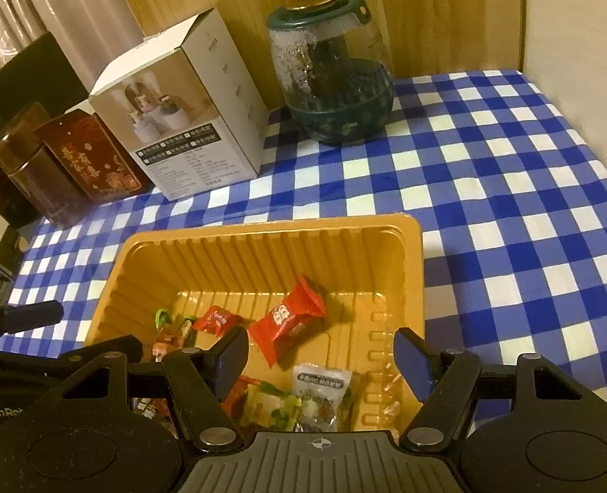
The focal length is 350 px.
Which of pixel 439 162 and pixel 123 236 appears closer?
pixel 439 162

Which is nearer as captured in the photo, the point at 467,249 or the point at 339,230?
the point at 339,230

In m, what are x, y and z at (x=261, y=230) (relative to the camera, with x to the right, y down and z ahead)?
(-0.033, -0.012, 0.274)

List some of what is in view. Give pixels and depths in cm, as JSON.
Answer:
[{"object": "white label", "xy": [322, 388], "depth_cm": 23.1}]

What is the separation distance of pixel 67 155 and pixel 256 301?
1.176ft

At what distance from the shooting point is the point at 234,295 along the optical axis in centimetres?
32.8

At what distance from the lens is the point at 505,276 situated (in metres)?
0.257

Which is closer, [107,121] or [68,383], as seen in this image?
[68,383]

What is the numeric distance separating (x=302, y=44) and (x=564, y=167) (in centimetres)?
29.9

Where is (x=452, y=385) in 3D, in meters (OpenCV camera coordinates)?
(0.034, 0.032, 0.072)

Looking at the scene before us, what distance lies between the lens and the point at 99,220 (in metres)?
0.479

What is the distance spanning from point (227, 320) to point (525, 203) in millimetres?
296

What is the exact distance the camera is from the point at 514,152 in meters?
0.326

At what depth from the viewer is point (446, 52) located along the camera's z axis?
41.3 centimetres

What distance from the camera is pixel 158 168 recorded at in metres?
0.402

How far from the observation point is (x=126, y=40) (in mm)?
1107

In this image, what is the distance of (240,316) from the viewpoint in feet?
1.002

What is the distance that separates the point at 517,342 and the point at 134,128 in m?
0.427
